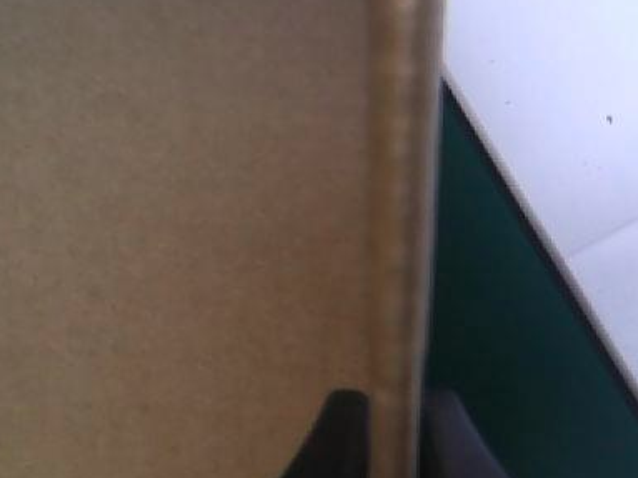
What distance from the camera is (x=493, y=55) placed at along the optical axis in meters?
0.237

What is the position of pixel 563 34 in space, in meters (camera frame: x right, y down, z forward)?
(0.070, -0.059, 0.231)

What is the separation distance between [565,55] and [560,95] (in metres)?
0.011

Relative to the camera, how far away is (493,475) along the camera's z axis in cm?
9.3

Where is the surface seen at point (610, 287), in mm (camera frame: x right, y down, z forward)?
(84, 14, 233)

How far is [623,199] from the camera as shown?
0.230 m

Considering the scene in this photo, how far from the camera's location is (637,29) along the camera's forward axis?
0.226 meters

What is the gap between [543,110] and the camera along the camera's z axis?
9.22 inches

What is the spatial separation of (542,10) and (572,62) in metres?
0.017

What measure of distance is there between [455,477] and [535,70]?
0.551 feet

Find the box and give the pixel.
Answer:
[102, 207]

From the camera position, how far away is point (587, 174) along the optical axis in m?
0.232

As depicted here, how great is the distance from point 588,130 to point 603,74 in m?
0.016

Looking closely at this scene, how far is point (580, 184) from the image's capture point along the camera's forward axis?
233 millimetres

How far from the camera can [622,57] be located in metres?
0.227
